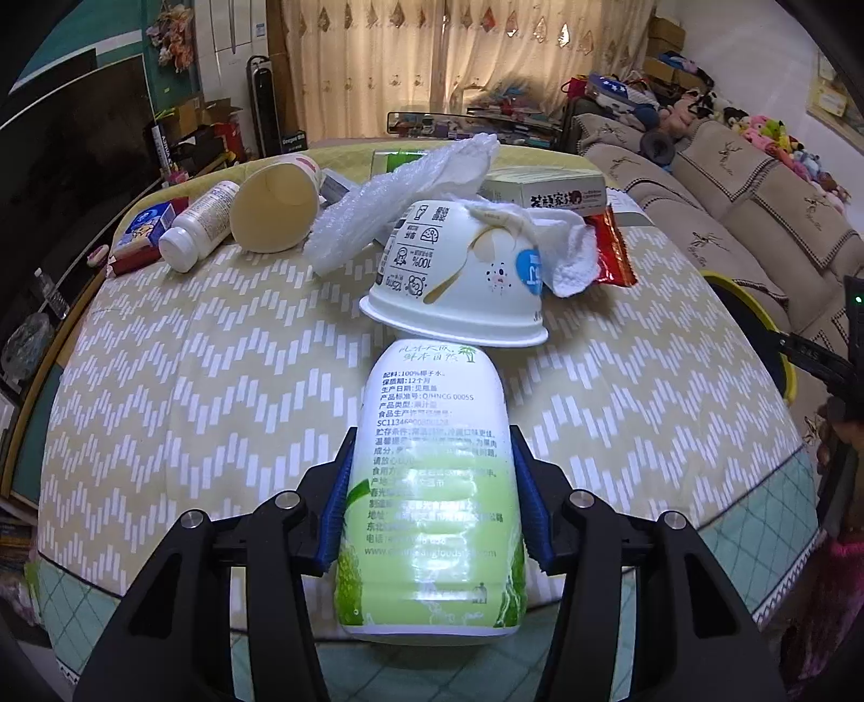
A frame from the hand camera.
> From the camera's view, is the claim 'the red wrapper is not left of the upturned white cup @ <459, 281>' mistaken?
No
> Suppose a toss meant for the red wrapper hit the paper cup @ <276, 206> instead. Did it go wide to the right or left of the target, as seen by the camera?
Left
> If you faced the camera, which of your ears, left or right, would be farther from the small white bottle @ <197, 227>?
Left
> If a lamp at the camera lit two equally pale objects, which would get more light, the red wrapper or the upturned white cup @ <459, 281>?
The upturned white cup
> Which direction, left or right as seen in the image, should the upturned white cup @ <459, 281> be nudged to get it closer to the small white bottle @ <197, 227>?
Left
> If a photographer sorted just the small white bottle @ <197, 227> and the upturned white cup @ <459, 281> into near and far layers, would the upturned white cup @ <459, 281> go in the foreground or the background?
The foreground
